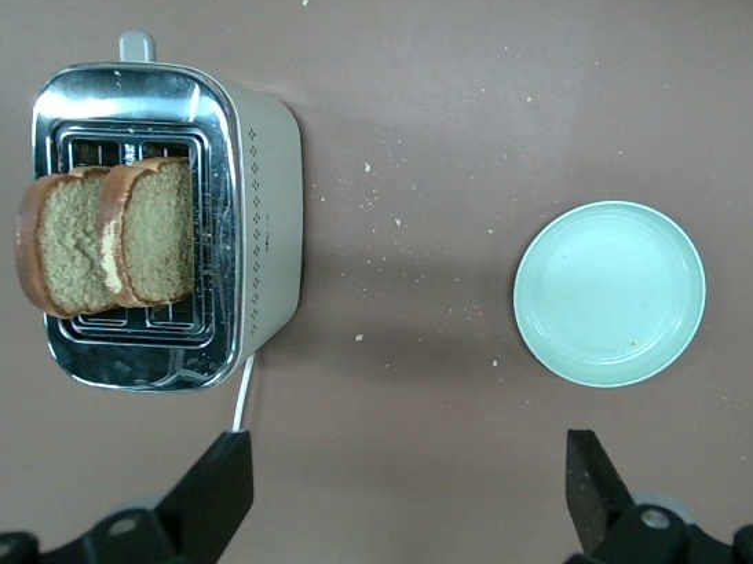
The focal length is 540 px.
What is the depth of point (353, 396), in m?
0.598
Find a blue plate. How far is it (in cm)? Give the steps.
Position in the image: (610, 285)
Edges: (523, 337), (695, 251)
Span in pixels = sqrt((695 - 523)**2 + (337 - 251)**2) = 192 px
True span ~ 19.9 cm
Distance from the camera = focal length * true span / span in pixels = 540 * 19.9 / 192 = 56.0 cm
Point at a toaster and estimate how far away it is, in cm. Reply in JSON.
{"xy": [132, 109], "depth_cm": 37.7}
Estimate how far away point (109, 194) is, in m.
0.343
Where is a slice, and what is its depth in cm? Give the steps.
Position in the image: (57, 233)
Edges: (60, 175), (67, 316)
Span in pixels = sqrt((67 - 60)**2 + (316 - 175)**2) = 141 px
True span ~ 9.8 cm
Distance from the camera = focal length * true span / span in pixels = 540 * 9.8 / 141 = 37.5 cm
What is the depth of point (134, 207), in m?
0.350
